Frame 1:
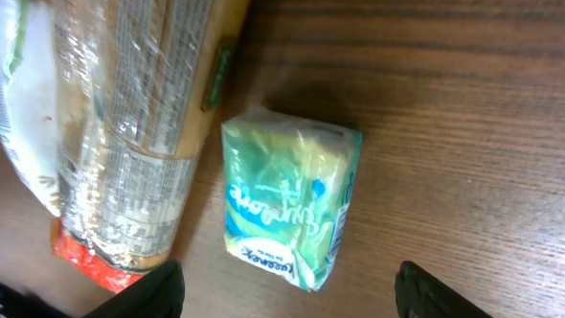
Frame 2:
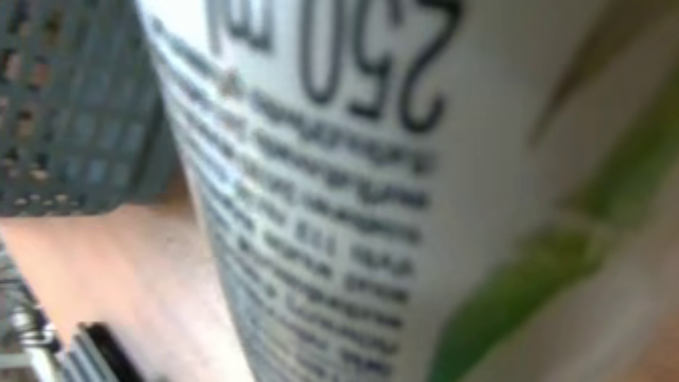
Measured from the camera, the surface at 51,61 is 0.510 meters away.
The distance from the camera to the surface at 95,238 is 0.698 meters.
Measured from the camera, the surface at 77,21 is 0.507 meters away.
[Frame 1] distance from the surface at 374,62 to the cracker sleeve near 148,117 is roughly 0.095 meters
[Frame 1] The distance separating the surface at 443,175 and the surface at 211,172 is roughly 0.120 meters.
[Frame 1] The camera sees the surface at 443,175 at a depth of 0.123 meters.
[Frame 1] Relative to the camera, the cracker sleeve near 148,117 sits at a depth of 0.132 meters.
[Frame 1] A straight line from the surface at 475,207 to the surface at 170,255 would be 0.200 meters long.
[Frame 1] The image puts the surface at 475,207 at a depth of 0.122 meters.
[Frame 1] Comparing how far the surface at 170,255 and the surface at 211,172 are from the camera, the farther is the surface at 170,255.
